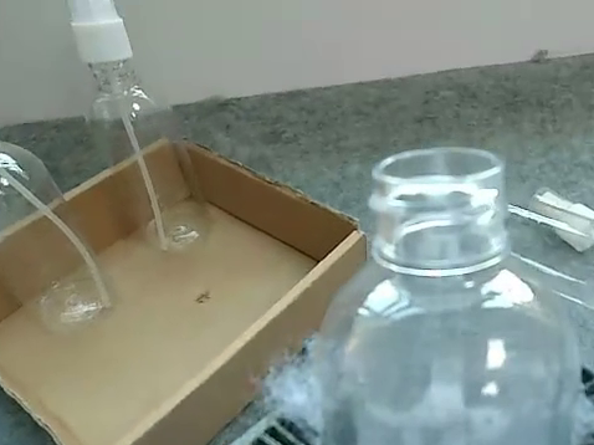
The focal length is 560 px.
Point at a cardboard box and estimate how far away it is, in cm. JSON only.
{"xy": [134, 390], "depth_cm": 26.3}
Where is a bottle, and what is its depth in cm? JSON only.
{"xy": [51, 272], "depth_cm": 29.4}
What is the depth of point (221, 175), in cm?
32.6
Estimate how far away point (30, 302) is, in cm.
29.7
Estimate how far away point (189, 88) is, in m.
0.427
